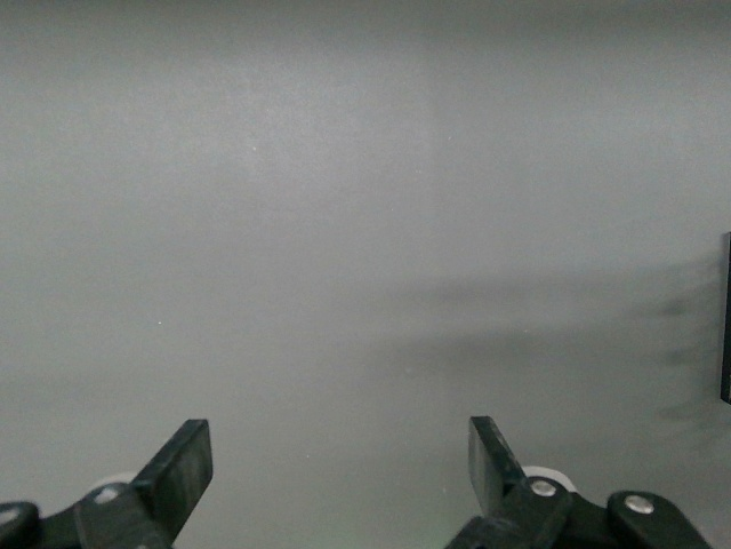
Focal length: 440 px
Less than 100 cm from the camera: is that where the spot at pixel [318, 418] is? Yes.
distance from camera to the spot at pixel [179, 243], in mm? 538 mm.
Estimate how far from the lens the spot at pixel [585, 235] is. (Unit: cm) Approximately 53.3 cm.
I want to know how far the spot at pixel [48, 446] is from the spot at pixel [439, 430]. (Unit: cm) Close to 52.6 cm.
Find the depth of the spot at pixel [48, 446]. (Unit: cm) Maybe 59.2 cm.
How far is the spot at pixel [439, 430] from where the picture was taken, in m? 0.583 m.
